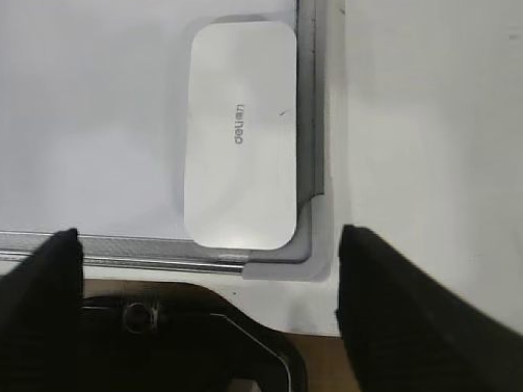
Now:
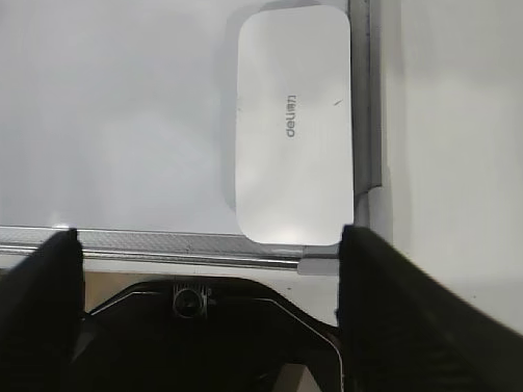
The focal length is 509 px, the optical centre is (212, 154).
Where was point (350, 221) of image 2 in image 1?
[292, 227]
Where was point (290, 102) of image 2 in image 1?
[239, 111]
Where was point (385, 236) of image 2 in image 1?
[325, 242]
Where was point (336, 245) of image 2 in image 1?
[279, 251]
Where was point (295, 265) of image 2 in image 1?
[241, 270]
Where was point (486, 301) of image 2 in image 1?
hidden
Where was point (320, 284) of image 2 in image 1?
[265, 288]
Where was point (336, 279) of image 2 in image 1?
[278, 284]
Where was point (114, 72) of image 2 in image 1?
[68, 77]
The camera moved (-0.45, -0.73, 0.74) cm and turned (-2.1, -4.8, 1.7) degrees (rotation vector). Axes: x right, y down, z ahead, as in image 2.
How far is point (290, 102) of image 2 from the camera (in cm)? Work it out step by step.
Same point in image 1: (239, 111)
Lens distortion: small
With the camera's turn undone = (239, 111) rotated by (2.1, 4.8, -1.7) degrees = (281, 90)
Shift in y = 90 − 102 = -12 px
Pixels from centre = 90 − 154 = -64 px
Depth = (focal length × move down − pixels from centre × move ahead) ÷ shift = (509 × (-0.73) − (-64) × 0.74) ÷ (-12) = (-371.57 − (-47.36)) ÷ (-12) = -324.21 ÷ (-12) = 27.0 cm
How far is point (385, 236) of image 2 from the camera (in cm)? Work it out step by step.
Same point in image 1: (325, 242)
Lens distortion: small
With the camera's turn undone = (325, 242) rotated by (2.1, 4.8, -1.7) degrees = (372, 221)
Shift in y = 221 − 236 = -15 px
Pixels from centre = 221 − 154 = 67 px
Depth = (focal length × move down − pixels from centre × move ahead) ÷ shift = (509 × (-0.73) − 67 × 0.74) ÷ (-15) = (-371.57 − 49.58) ÷ (-15) = -421.15 ÷ (-15) = 28.1 cm
